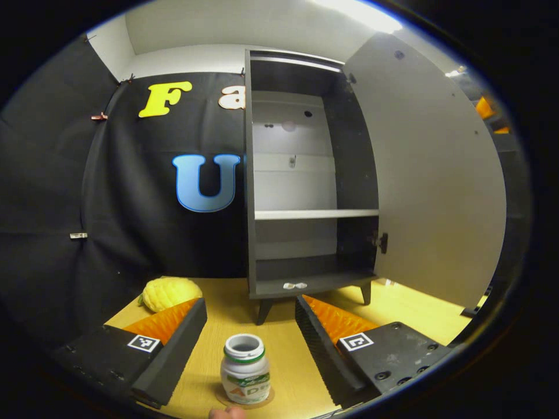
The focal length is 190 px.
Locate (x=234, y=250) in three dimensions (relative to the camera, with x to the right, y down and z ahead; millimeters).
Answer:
(-206, 218, 826)

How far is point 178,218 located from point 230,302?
1.584 ft

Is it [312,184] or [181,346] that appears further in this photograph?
[312,184]

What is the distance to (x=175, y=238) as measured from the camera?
0.753 meters

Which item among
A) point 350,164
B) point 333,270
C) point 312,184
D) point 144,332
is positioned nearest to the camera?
point 144,332

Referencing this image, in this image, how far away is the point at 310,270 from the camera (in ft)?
1.810

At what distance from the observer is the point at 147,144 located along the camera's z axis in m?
0.706

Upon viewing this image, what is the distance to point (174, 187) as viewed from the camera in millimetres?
753

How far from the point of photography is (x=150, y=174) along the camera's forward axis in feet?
2.355

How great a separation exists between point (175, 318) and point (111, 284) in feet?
3.288

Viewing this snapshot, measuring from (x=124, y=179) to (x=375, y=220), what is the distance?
106.4 centimetres

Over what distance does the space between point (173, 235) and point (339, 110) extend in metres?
0.963

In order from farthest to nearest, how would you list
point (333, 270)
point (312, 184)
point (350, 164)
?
1. point (312, 184)
2. point (350, 164)
3. point (333, 270)

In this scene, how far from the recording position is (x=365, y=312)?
0.455 m

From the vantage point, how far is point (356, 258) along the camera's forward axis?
58.2 cm

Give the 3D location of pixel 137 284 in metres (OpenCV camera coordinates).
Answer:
(-0.718, 0.454, 0.681)

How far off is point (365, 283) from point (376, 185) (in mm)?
325

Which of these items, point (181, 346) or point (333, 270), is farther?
point (333, 270)

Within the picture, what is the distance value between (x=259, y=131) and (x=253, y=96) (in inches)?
8.55

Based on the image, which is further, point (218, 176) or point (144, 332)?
point (218, 176)

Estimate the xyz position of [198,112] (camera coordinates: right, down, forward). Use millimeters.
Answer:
(-400, -594, 792)

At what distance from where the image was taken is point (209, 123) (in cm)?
80.5

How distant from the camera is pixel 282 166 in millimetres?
716
